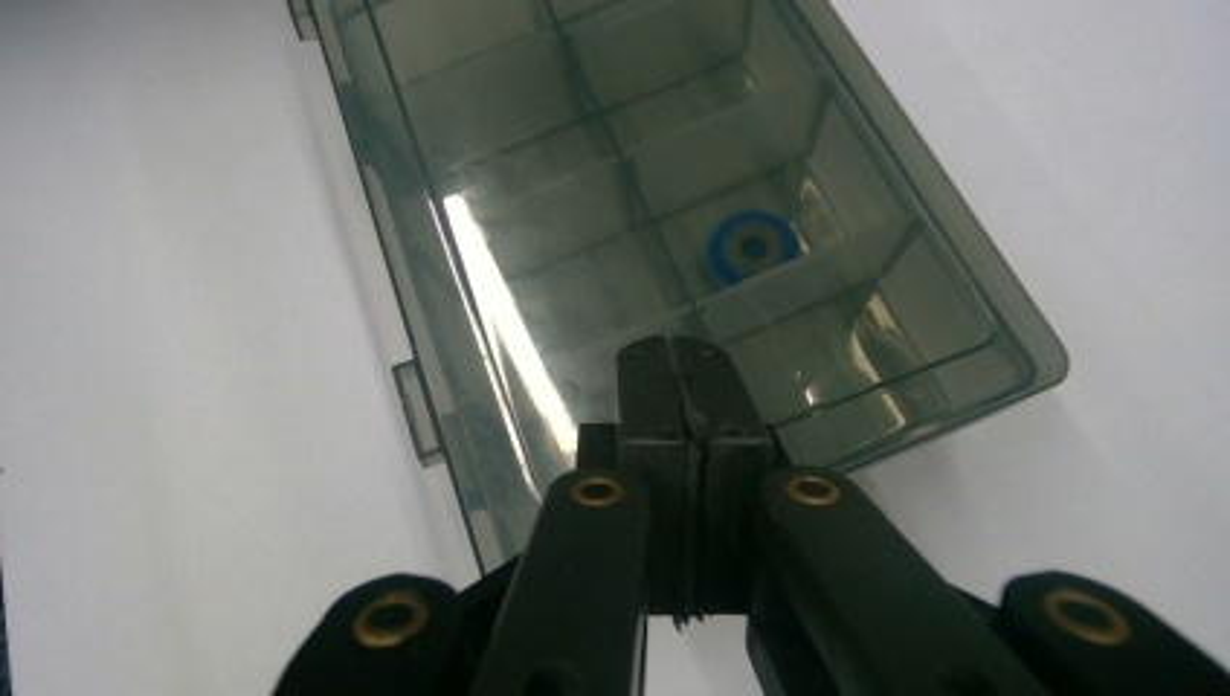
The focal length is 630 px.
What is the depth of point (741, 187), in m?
0.211
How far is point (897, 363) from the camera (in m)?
0.189
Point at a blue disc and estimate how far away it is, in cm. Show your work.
Pixel: (752, 239)
Opposite edges: (710, 260), (789, 224)
Size in pixels = sqrt((789 - 710)^2 + (260 - 224)^2) = 87 px
Actual size ≈ 2.7 cm
Depth = focal length * actual size / size in pixels = 630 * 2.7 / 87 = 19.6 cm
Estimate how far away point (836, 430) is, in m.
0.141
